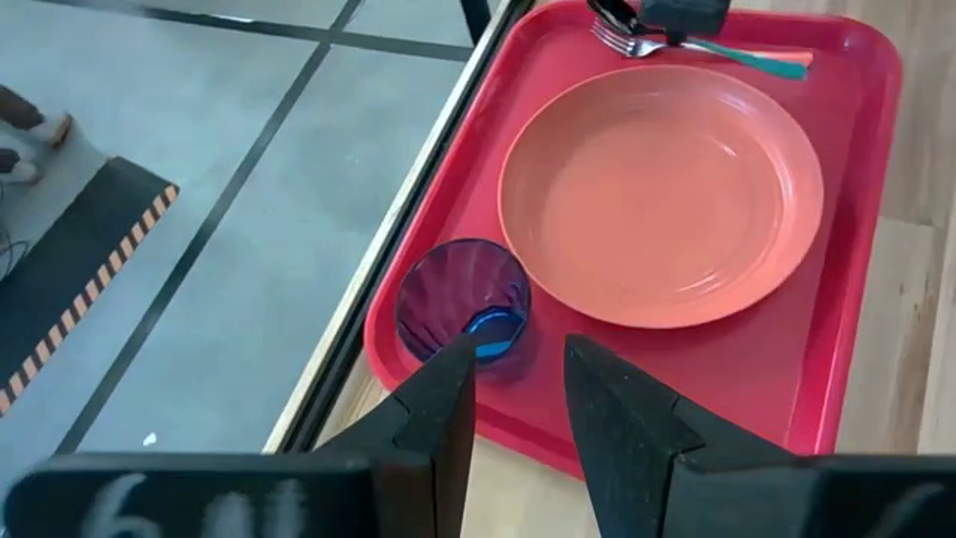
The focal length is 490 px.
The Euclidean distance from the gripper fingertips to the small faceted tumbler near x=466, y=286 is 26.7 centimetres.
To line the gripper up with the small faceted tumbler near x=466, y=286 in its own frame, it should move 2.3 centimetres to the left and 8.2 centimetres down.
